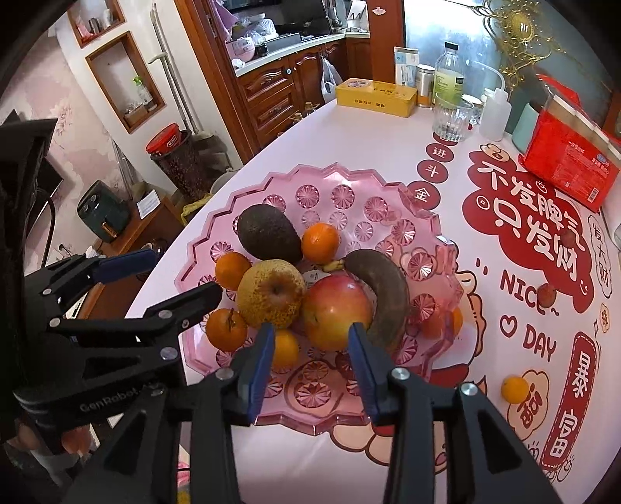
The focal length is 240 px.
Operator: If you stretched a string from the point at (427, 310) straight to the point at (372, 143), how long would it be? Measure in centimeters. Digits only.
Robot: 33.8
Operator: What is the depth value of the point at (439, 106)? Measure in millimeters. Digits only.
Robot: 333
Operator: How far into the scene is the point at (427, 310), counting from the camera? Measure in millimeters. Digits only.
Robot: 194
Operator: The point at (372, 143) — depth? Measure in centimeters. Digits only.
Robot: 39.3
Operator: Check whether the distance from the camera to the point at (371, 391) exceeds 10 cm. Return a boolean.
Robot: False
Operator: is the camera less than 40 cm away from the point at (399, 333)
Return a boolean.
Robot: True
